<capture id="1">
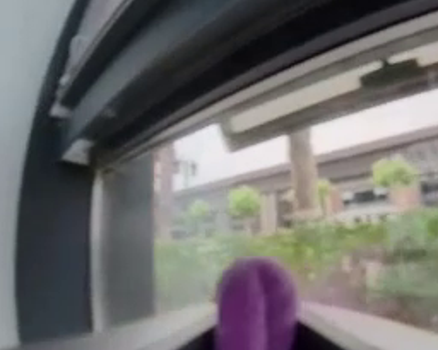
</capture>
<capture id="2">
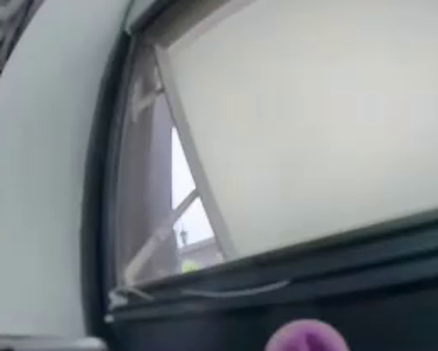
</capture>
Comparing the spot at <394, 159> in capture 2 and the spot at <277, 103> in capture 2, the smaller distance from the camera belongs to the spot at <394, 159> in capture 2.
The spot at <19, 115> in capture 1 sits 37 cm from the camera.
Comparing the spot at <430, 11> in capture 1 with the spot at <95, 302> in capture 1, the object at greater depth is the spot at <95, 302> in capture 1.
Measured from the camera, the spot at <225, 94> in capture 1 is 22 cm away.
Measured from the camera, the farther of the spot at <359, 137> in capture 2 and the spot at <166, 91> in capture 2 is the spot at <166, 91> in capture 2.
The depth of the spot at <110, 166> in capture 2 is 57 cm.
